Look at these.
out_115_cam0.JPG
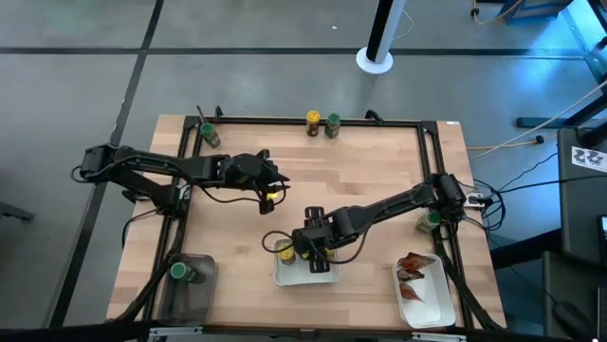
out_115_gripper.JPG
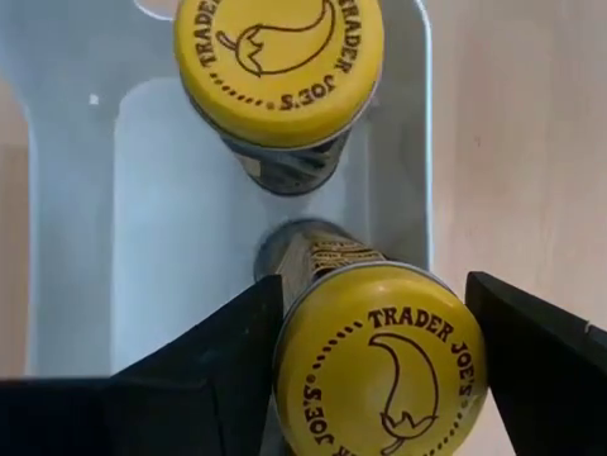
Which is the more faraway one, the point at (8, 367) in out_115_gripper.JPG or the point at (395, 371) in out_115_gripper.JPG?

The point at (8, 367) in out_115_gripper.JPG

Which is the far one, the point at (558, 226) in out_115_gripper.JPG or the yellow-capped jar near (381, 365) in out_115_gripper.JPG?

The point at (558, 226) in out_115_gripper.JPG

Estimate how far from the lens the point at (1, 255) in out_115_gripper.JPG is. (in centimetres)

20.0 cm

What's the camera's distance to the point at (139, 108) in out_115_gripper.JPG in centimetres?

19.6 cm

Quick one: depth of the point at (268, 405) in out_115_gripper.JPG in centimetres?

9.1 cm

